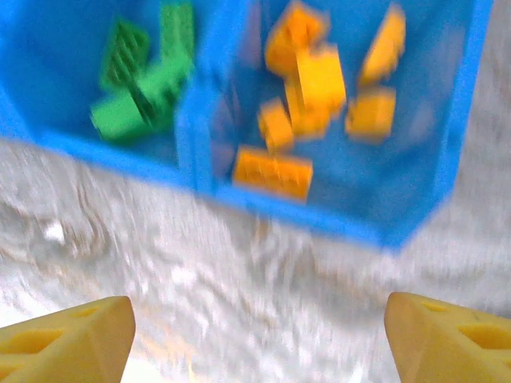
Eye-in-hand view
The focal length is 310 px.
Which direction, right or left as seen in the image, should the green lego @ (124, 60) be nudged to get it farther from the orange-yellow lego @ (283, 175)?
left
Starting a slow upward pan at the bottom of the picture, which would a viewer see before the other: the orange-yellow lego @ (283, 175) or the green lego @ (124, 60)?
the orange-yellow lego
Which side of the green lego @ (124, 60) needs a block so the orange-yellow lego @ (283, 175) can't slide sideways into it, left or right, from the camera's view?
right
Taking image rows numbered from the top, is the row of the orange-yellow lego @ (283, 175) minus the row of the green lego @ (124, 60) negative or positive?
positive
